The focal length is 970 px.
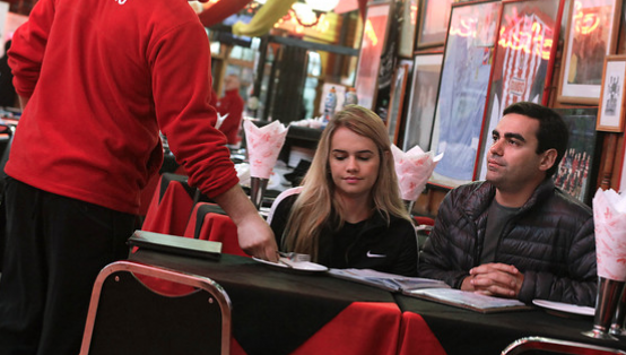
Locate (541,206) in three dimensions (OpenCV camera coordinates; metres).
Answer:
(0.76, 0.09, 3.20)

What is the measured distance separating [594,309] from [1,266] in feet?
5.38

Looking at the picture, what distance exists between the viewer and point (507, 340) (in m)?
2.31

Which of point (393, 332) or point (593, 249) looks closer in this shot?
point (393, 332)

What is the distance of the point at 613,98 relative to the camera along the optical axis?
4492 mm

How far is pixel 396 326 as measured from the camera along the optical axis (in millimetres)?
2286

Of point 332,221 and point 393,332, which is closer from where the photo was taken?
point 393,332

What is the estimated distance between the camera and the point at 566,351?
7.28ft

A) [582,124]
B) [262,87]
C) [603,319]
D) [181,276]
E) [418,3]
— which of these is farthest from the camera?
[262,87]

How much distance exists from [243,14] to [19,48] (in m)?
14.1

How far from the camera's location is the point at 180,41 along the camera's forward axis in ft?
8.35

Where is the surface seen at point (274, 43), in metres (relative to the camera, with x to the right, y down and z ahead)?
(-0.75, -2.56, 18.49)

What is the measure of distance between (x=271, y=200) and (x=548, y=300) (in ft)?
7.23

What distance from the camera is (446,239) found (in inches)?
132

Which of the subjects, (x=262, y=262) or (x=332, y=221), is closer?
(x=262, y=262)

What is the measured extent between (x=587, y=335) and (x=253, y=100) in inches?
514

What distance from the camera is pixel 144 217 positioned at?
5.54m

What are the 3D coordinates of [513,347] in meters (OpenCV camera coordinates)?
(0.45, 0.38, 2.18)

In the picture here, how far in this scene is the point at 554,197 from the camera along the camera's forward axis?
10.6ft

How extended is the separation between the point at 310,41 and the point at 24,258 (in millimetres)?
16659

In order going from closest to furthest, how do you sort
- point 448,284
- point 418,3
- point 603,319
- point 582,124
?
point 603,319
point 448,284
point 582,124
point 418,3

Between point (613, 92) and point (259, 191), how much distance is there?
177 cm

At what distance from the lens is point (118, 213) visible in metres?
2.64
